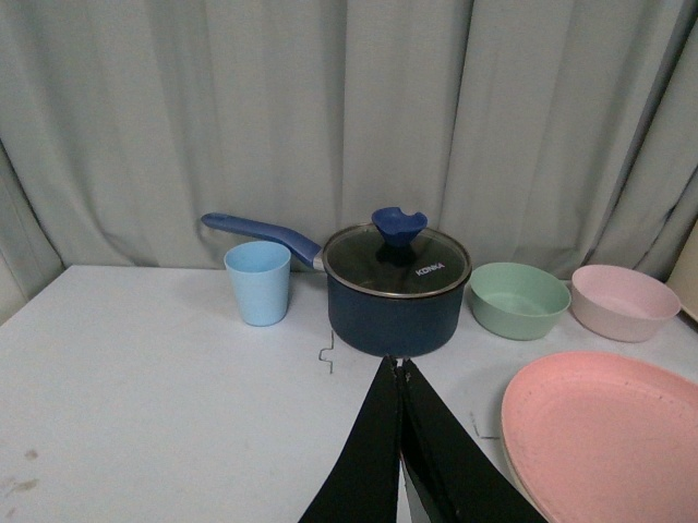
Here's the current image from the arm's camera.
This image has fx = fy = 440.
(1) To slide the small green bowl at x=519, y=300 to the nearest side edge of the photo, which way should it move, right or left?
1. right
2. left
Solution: 1
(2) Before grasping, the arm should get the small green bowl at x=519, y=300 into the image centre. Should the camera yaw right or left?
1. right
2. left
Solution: 1
